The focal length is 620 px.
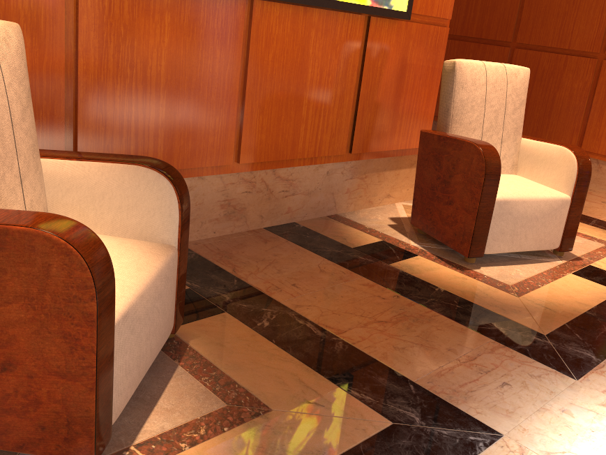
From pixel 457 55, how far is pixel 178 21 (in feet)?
13.3

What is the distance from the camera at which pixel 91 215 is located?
75.4 inches

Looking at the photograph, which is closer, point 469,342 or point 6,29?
point 6,29

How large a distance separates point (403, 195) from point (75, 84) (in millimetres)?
2313

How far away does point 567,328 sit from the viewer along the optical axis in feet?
8.23

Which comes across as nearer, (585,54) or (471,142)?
(471,142)

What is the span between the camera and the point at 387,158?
380 centimetres

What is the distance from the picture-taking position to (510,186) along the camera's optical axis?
313 cm

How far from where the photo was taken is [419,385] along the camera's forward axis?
198 cm

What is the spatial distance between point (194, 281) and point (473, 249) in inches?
54.1

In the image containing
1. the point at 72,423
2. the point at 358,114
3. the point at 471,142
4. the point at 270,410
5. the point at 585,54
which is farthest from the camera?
the point at 585,54

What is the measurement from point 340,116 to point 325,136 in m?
0.14

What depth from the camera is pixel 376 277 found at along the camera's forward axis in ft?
9.15

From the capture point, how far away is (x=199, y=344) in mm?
2073

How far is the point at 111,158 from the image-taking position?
1.90 meters

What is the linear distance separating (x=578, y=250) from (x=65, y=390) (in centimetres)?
299

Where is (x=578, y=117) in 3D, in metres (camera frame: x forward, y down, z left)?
(5.18, -0.93, -2.34)

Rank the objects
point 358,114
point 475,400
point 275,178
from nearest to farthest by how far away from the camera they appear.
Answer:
point 475,400 → point 275,178 → point 358,114

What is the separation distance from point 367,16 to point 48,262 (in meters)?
2.47

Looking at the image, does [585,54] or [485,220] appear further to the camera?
[585,54]

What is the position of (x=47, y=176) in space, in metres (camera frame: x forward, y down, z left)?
(1.89, -0.15, 0.77)

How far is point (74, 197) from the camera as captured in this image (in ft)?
6.23

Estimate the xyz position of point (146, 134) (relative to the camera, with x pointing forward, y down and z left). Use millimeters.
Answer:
(2565, -386, 649)
